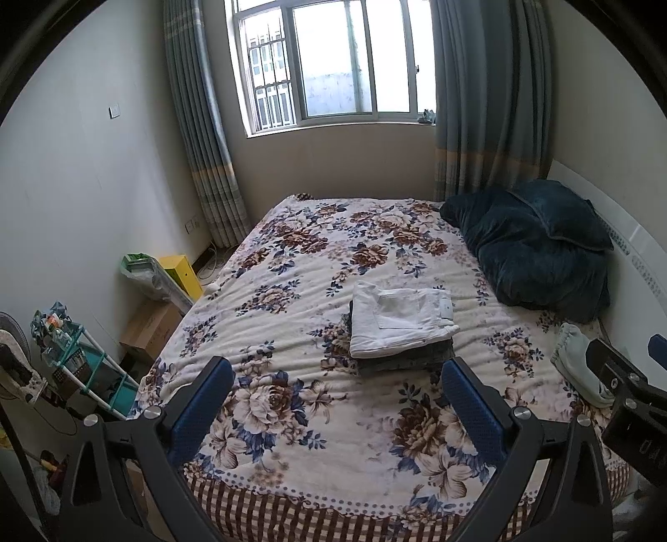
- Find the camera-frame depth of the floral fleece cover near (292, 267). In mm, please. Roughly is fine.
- approx. 1119 millimetres
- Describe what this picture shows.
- Robot grippers reach over a bed with a floral cover, where folded clothes and a dark bundle of bedding lie, in a room with a curtained window.
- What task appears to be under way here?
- The robot seems to be folding or stacking clothes on a bed.
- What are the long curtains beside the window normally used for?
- They are normally used to block light and give privacy.
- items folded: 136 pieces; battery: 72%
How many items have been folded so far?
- So far, 136 pieces have been folded.
